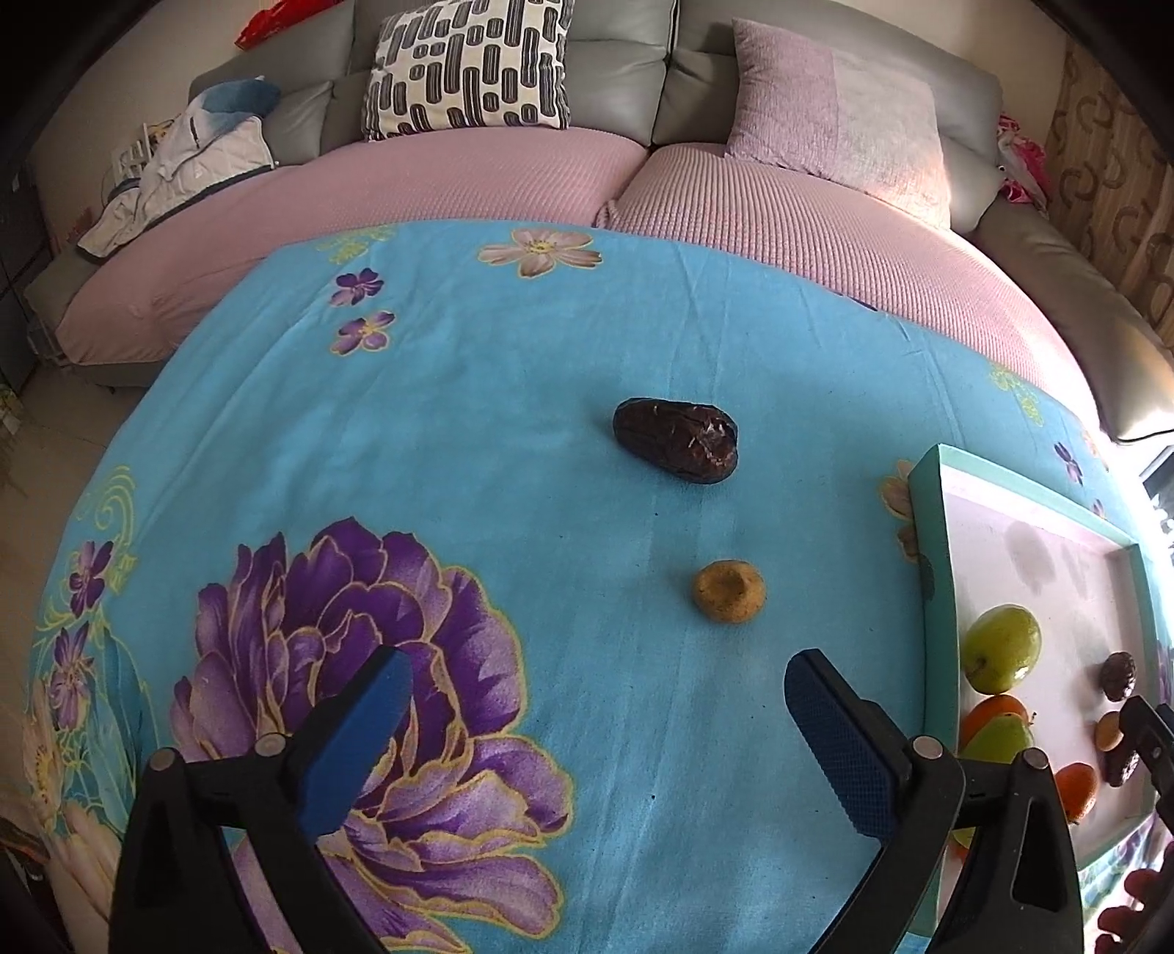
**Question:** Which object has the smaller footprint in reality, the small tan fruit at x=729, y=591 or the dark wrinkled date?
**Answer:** The small tan fruit.

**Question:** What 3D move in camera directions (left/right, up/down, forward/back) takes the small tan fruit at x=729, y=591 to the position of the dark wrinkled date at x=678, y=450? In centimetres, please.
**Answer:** Left by 1.4 cm / up by 5.3 cm / forward by 2.4 cm.

